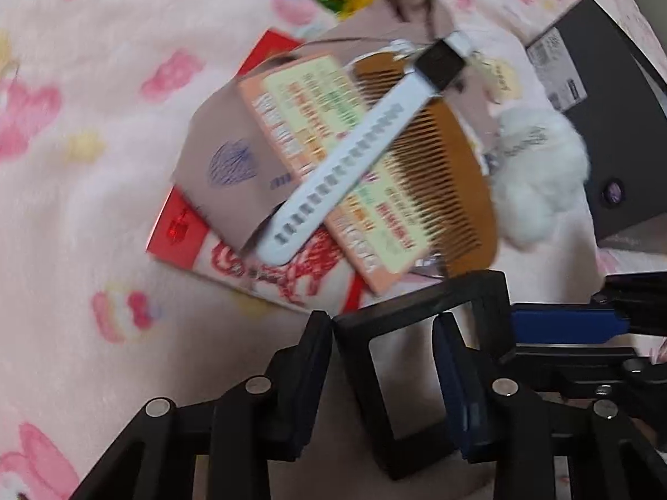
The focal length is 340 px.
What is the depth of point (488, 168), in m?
0.166
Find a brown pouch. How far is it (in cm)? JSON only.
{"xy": [231, 160], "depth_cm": 10.6}
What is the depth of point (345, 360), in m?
0.105
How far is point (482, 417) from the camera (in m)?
0.064
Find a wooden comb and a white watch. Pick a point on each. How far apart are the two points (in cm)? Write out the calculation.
Wooden comb: pixel (438, 183), depth ~ 14.6 cm
White watch: pixel (377, 133), depth ~ 13.1 cm
Difference across the image ~ 3.2 cm
Depth difference = 14.6 - 13.1 = 1.5 cm
Total distance = sqrt(difference across the image**2 + depth difference**2) = sqrt(3.2**2 + 1.5**2) = 3.5 cm
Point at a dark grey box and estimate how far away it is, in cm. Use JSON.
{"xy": [628, 121], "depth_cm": 20.7}
